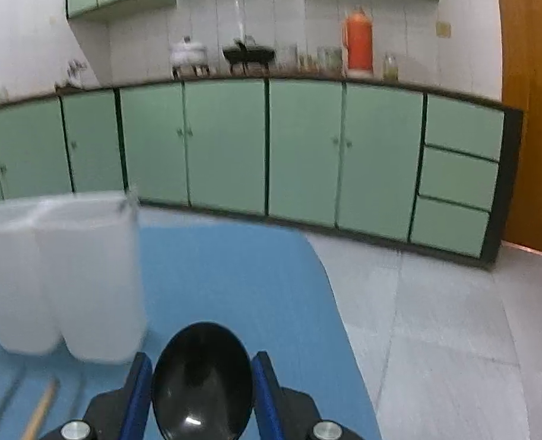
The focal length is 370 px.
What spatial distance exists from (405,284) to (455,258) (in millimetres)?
392

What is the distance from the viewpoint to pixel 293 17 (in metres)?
1.983

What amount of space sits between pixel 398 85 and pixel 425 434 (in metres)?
1.319

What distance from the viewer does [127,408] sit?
0.270 ft

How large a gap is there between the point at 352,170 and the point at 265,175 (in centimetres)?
44.1

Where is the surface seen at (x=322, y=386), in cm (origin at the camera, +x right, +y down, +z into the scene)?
(4.2, 12.2, 25.2)

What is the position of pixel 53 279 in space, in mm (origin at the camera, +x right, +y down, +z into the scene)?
(-160, 40, 232)

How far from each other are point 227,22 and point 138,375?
243.3 cm

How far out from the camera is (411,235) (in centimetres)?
165.5

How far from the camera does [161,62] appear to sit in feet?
7.775

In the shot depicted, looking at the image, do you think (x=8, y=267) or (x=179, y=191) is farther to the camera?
(x=179, y=191)

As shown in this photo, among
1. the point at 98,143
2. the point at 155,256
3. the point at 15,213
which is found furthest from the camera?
the point at 98,143

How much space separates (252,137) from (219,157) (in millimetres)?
216

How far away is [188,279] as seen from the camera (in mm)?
390

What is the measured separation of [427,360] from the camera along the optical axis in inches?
39.51

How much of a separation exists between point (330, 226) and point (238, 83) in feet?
2.718

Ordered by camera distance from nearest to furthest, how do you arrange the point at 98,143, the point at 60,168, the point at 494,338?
the point at 494,338 < the point at 60,168 < the point at 98,143

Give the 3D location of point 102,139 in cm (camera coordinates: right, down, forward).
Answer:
(-94.3, -49.4, 192.1)

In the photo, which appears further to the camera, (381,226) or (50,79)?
(50,79)

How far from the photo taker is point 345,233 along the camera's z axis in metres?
1.788

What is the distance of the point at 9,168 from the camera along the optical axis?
133.2 cm

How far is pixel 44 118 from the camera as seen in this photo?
1494mm

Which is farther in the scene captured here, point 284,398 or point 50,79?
point 50,79
